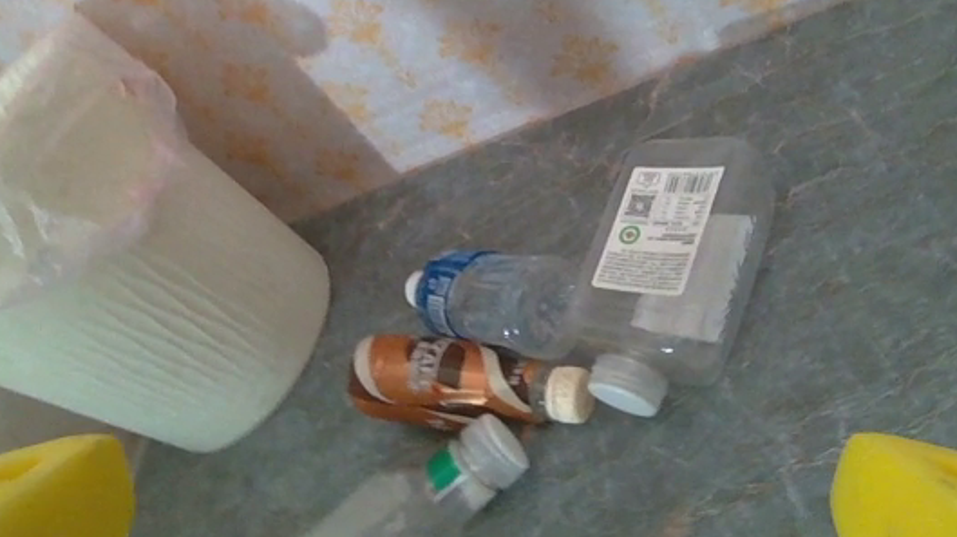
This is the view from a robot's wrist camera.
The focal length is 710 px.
**Question:** Which is longer when measured in real life, the white label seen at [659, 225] or the white cap seen at [623, 380]?
**Answer:** white label

**Question:** where is the white cap seen at [623, 380] relative to the white label seen at [659, 225] in camera left/right, up/down, forward/back terms? Measure in centimetres. Count left and down and forward as positive.
**Answer:** (2.8, 8.1, -3.6)

